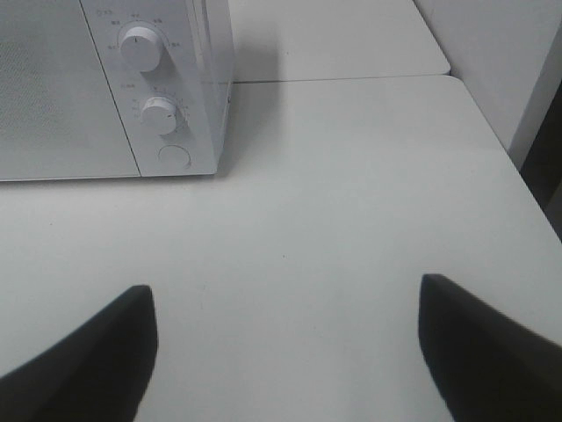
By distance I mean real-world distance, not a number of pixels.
distance between point (40, 399) and point (289, 290): 364mm
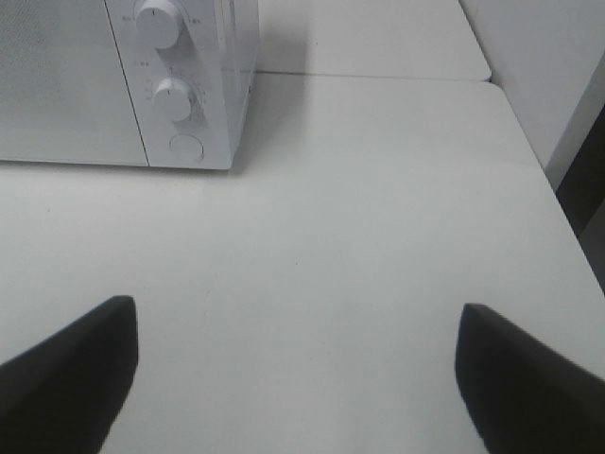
distance between point (452, 375) and point (231, 166): 306mm
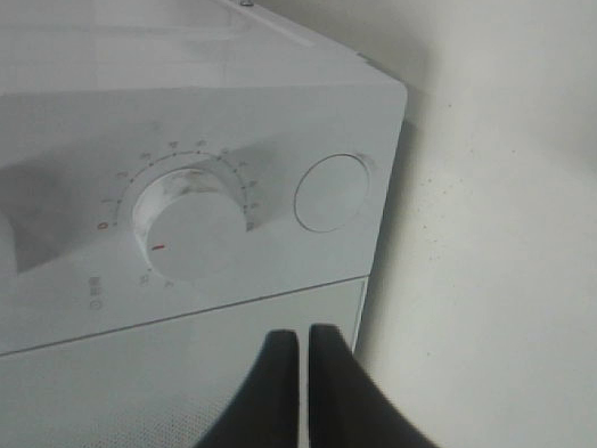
distance between point (87, 388) and point (562, 35): 214mm
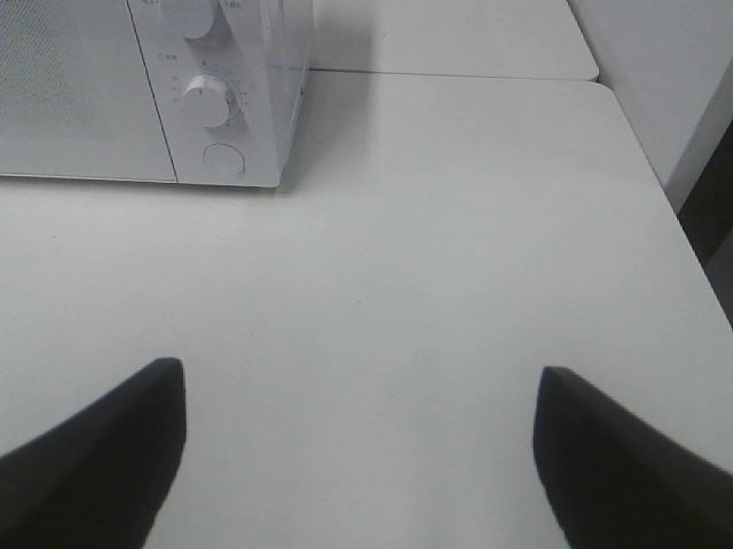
distance between point (732, 319) and point (321, 388): 332mm
